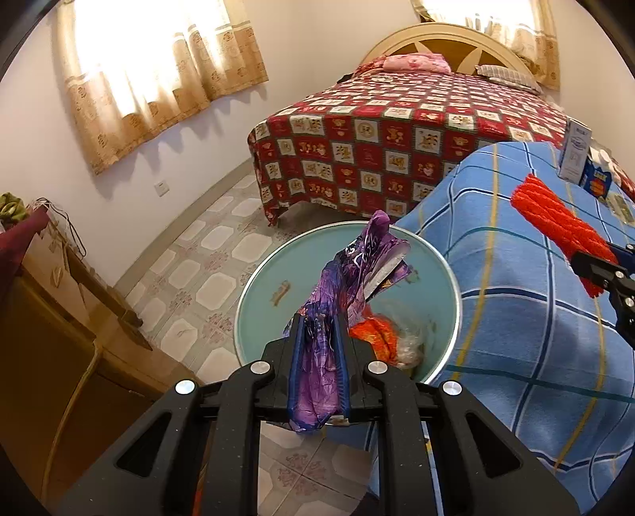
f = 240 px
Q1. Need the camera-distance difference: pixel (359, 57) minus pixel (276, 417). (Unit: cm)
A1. 188.4 cm

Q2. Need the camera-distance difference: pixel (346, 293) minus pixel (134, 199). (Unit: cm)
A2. -102.3 cm

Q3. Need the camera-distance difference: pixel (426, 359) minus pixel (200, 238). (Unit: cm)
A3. -117.6 cm

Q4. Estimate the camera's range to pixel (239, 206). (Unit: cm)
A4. 159.0 cm

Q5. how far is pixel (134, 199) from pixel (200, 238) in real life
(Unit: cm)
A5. 52.4 cm

